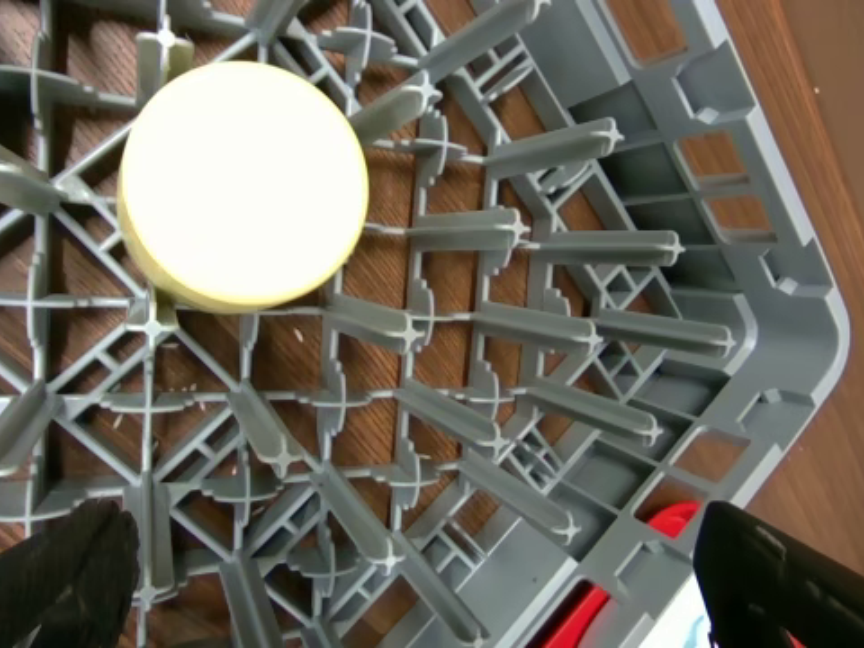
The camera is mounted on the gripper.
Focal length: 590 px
Give the lateral move that would center the gripper on the yellow cup. Left by 3.9 cm
how much up/down does the arm need to go, in the end effector's frame, to face the yellow cup straight on Up by 4.2 cm
Which direction and how far sideways to align the fingertips with the dishwasher rack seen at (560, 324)? Right by 5.6 cm
